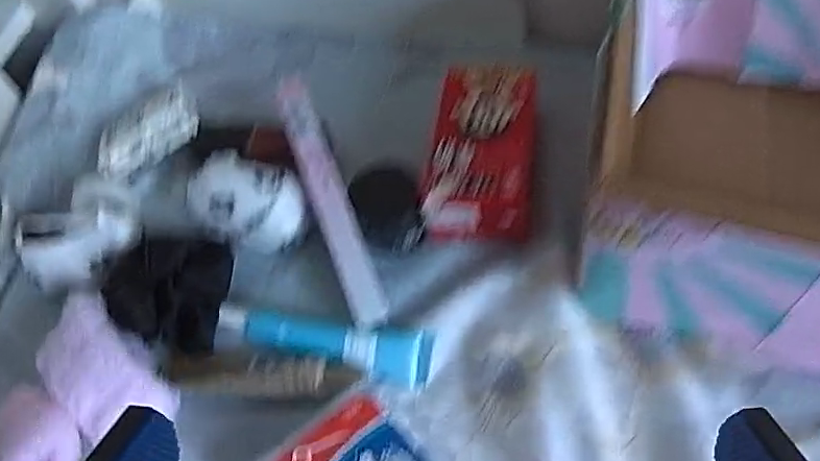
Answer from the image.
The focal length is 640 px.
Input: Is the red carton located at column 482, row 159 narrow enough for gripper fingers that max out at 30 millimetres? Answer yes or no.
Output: no
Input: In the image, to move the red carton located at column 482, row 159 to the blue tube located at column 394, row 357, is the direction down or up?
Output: down
